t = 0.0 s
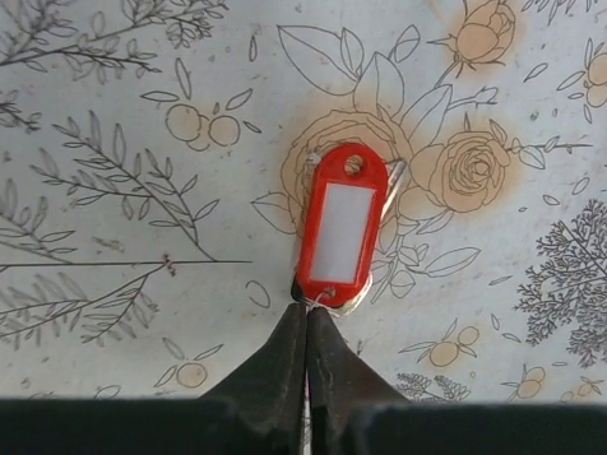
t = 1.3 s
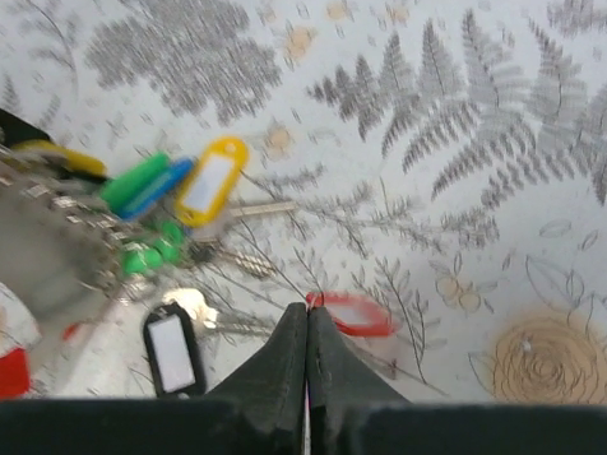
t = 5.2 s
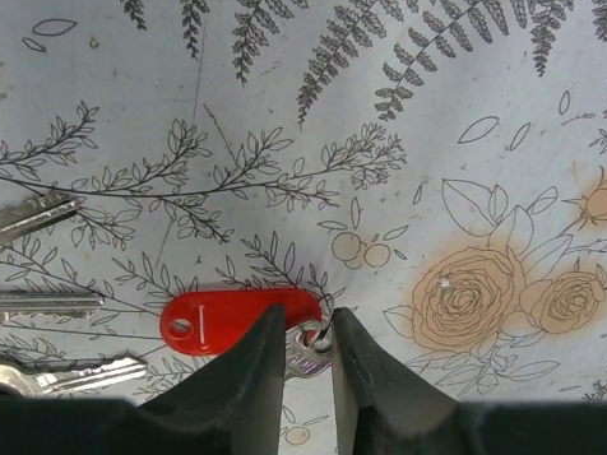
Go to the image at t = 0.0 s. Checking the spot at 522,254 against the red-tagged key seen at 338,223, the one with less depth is the red-tagged key seen at 338,223.
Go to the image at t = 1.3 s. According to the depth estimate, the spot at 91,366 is 21.6cm from the camera.
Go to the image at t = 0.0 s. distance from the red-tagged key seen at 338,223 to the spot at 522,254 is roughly 7.2cm
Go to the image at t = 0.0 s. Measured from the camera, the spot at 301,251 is 14.9cm away.
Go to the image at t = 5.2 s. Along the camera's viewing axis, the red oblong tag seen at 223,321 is 14.6cm out.
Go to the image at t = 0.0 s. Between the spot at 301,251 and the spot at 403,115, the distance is 4.9cm.
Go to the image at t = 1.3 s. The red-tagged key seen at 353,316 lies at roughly 20.2cm from the camera.
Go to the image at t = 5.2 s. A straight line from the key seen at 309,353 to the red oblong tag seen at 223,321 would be 3.2cm long.
